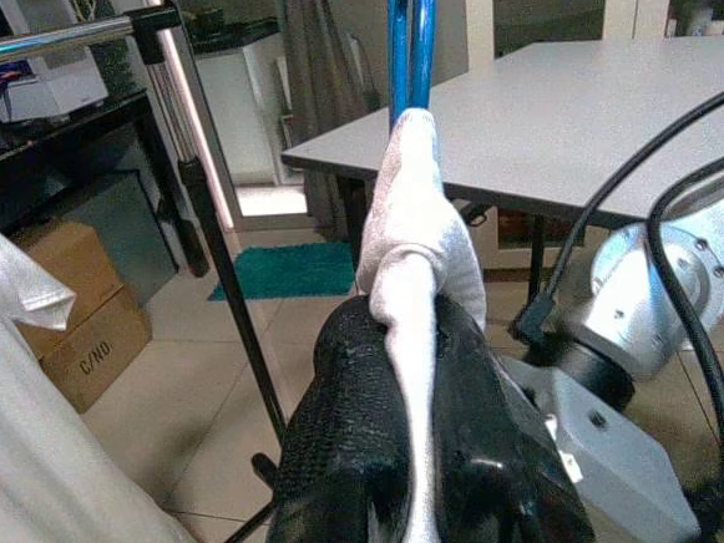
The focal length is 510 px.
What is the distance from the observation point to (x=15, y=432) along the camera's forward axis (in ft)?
1.982

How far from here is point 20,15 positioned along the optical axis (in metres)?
1.099

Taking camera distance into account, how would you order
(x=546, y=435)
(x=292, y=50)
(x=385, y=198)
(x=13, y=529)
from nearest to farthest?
(x=546, y=435) → (x=385, y=198) → (x=13, y=529) → (x=292, y=50)

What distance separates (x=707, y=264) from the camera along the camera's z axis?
0.216 meters

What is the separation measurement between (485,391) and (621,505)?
0.104 metres

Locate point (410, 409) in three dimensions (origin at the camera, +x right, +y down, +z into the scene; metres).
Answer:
(0.006, 0.018, 0.065)

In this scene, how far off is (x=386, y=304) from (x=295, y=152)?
0.686 m

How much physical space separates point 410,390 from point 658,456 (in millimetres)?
130

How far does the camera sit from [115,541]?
73.2cm

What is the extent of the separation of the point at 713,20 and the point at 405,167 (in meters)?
1.347

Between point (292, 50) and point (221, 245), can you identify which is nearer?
point (221, 245)

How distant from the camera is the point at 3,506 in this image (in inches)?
22.22

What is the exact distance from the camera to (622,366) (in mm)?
205

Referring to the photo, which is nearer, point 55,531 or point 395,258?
point 395,258

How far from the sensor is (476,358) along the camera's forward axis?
6.8 centimetres

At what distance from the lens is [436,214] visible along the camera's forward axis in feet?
0.273

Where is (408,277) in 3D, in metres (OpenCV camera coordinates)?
(0.007, 0.001, 0.075)

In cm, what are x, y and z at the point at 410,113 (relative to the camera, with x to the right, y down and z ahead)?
(1.0, -3.2, 10.3)

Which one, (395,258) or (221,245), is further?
(221,245)

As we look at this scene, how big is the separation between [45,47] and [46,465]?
499 mm

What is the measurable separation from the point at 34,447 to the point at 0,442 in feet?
0.164

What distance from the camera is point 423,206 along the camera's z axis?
0.084 m

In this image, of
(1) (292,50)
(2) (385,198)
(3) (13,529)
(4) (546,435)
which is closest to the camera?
(4) (546,435)
